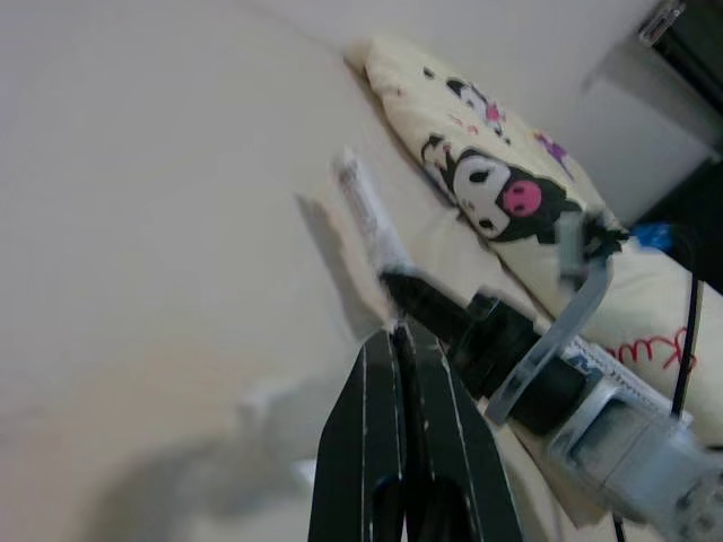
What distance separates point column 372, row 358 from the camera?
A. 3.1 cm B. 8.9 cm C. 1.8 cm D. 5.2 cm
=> B
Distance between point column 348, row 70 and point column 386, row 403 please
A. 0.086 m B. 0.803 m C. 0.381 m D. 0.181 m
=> B
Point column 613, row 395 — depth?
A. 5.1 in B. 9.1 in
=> B
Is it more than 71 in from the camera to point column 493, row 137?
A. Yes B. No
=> B
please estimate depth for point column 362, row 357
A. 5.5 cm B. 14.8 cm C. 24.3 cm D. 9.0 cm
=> D
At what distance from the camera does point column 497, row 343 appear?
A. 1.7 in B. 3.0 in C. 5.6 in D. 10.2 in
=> D
